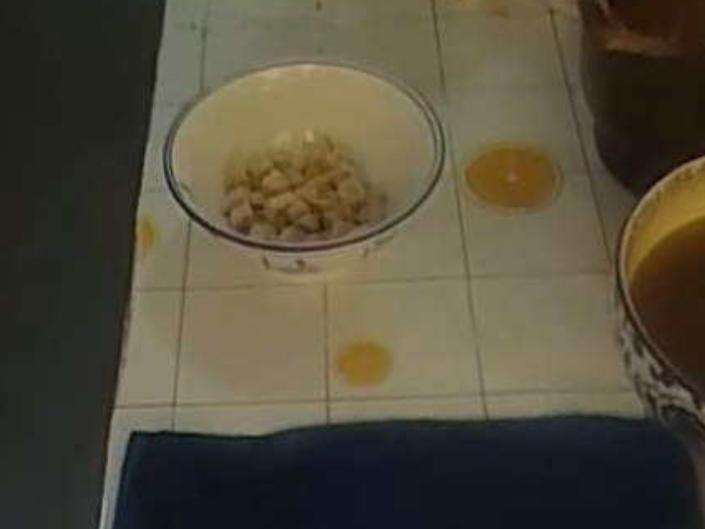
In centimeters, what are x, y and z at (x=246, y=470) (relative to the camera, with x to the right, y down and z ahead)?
(-6.6, 12.7, 68.0)

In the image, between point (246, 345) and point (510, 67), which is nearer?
point (246, 345)

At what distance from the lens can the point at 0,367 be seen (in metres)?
1.85

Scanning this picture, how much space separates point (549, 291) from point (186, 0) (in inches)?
18.69

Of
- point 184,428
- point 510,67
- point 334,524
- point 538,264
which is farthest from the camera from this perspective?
point 510,67

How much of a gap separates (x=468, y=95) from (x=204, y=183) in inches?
8.79

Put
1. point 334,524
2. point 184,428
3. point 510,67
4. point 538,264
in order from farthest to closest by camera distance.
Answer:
1. point 510,67
2. point 538,264
3. point 184,428
4. point 334,524

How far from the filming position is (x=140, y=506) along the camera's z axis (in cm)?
66.1

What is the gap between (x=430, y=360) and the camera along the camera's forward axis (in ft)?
2.40

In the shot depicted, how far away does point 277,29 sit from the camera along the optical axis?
994 millimetres

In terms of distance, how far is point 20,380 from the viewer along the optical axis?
1.86 m

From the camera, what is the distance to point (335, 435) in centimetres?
70.2

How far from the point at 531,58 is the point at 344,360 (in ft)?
1.08

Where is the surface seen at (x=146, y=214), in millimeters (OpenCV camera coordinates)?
(-159, -38, 852)

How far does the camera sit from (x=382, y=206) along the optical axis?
755 mm

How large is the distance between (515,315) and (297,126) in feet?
0.70

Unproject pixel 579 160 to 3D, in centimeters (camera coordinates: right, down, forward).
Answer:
(17.1, -7.8, 84.9)

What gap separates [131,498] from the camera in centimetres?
66.6

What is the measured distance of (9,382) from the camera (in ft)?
6.06

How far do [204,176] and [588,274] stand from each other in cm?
31.3

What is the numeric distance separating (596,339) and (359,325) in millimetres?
156

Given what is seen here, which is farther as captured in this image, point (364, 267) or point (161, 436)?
point (364, 267)

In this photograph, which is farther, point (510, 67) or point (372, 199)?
point (510, 67)
